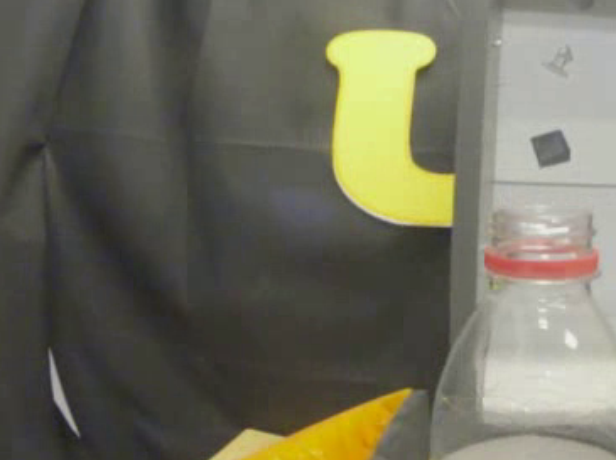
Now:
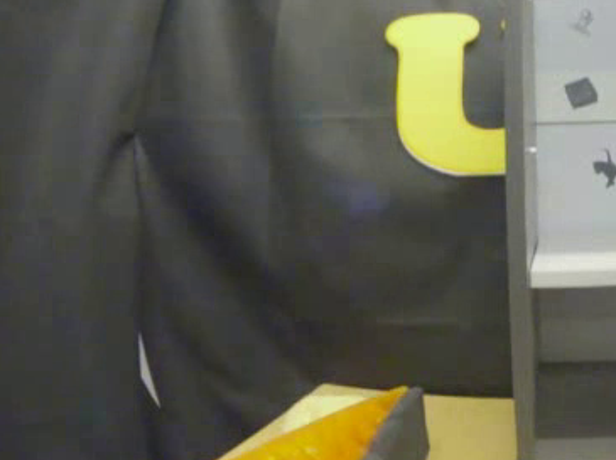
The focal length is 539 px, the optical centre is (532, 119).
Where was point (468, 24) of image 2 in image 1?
[423, 46]
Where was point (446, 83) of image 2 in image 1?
[392, 115]
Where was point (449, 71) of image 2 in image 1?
[397, 101]
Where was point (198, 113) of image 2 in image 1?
[112, 128]
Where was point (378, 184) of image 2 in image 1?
[307, 225]
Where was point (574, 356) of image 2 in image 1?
hidden
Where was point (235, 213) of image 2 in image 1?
[148, 245]
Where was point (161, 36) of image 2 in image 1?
[82, 33]
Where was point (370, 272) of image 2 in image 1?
[294, 324]
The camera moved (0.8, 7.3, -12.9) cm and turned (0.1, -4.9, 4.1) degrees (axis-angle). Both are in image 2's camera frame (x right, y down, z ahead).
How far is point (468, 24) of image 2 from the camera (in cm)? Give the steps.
Same point in image 1: (423, 46)
Lens distortion: too large to triangulate
Depth: about 89.4 cm
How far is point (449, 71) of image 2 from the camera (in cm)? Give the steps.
Same point in image 1: (397, 101)
Lens distortion: too large to triangulate
Depth: about 86.5 cm
